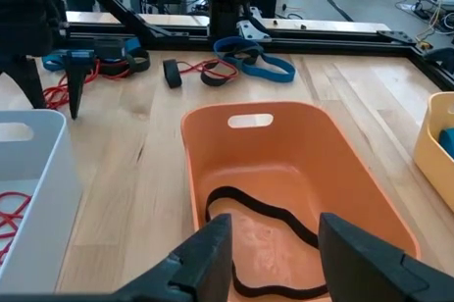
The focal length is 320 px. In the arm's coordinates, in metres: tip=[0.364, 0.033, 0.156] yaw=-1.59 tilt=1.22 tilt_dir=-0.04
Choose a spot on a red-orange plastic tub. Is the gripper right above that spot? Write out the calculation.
Red-orange plastic tub: pixel (289, 161)
Where the gripper would land: below the image
Offset right in the image: about 0.049 m
Offset up in the image: about 0.210 m
Image right, in the arm's axes = (cos(yaw), sin(yaw)) = (cos(-1.59), sin(-1.59)) = (-0.019, -1.000)
Image up, in the arm's axes = (-sin(yaw), cos(yaw)) = (1.000, -0.019)
Move = offset right * image right + offset up * image up = 0.049 * (-0.019, -1.000) + 0.210 * (1.000, -0.019) = (0.209, -0.053) m
Goal = tip + move = (0.364, 0.033) + (0.209, -0.053) = (0.573, -0.020) m
Distance to move = sqrt(0.209^2 + (-0.053)^2) = 0.216 m
Lined up (within 0.02 m)? 0.216 >= 0.02, so no
